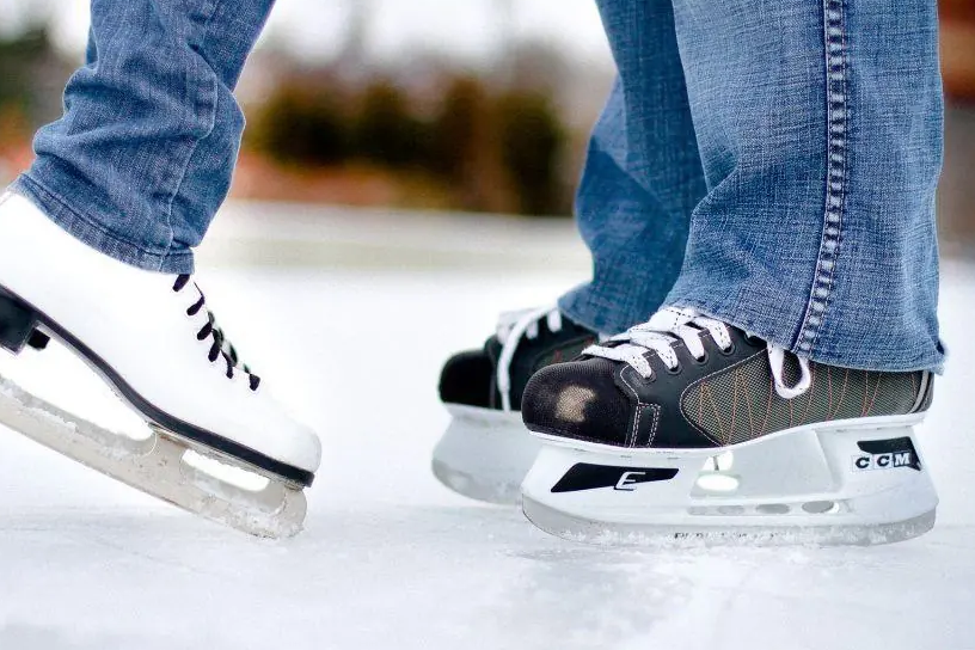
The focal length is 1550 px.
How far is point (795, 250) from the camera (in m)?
1.042
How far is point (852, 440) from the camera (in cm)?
108.0
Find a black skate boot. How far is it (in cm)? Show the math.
Position in the image: (723, 441)
Endpoints: (525, 423), (921, 460)
Size in the image = sqrt((921 - 525)^2 + (460 - 423)^2) = 398 px
True size: about 26.8 cm
Distance = focal length * true size / size in the image = 1550 * 26.8 / 398 = 104.4 cm
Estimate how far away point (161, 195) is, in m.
1.026
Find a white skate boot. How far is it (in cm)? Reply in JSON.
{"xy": [127, 356], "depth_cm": 102.0}
